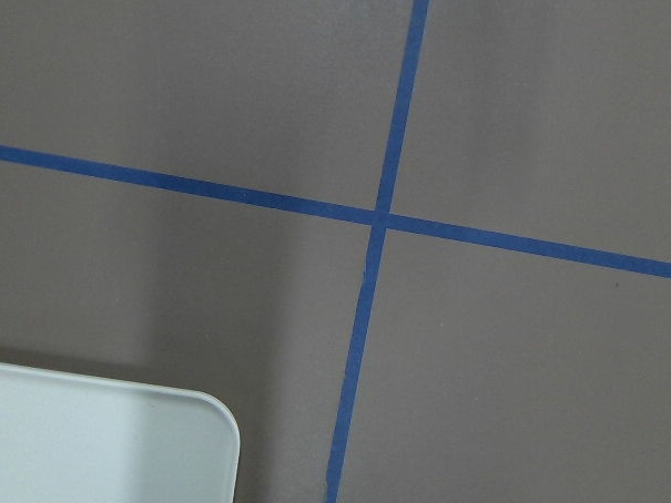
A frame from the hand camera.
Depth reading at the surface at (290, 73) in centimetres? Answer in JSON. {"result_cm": 34.2}
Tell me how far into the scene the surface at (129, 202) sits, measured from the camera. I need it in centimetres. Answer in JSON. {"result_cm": 34.6}
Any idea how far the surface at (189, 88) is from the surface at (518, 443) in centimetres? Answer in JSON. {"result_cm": 33.1}
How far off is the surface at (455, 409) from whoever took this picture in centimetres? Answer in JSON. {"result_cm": 35.3}
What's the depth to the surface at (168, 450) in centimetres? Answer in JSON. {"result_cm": 35.0}
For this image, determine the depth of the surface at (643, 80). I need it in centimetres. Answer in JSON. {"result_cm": 34.3}
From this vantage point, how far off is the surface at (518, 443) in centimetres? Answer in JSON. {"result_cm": 35.4}
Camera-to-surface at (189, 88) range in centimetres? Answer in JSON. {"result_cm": 34.3}
